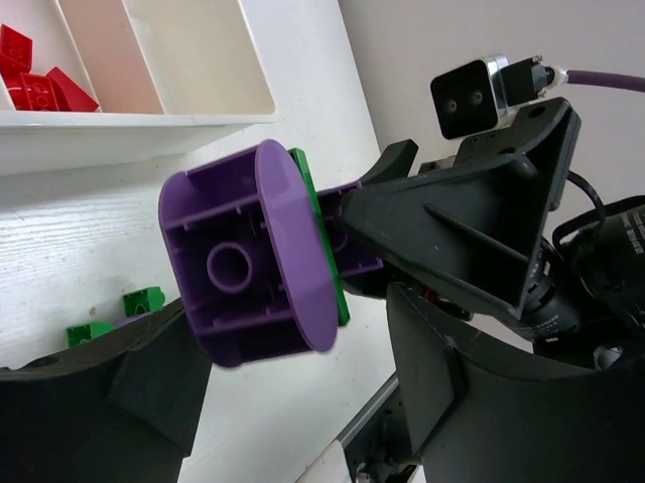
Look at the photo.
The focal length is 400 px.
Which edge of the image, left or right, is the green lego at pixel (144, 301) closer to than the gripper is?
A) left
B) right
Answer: A
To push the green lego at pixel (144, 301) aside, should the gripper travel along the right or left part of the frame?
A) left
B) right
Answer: A
